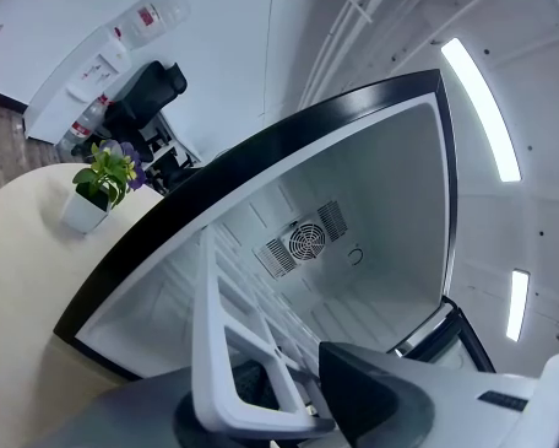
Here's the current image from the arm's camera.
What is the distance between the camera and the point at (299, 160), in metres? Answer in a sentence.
The distance between the lens and the point at (299, 160) is 0.122 m.
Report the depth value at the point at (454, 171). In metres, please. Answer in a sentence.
The camera is separated from the point at (454, 171) by 0.164 m.
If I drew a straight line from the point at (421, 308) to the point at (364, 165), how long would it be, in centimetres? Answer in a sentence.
As the crow flies, the point at (421, 308) to the point at (364, 165) is 30.7 cm.
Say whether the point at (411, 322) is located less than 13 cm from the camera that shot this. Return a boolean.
False
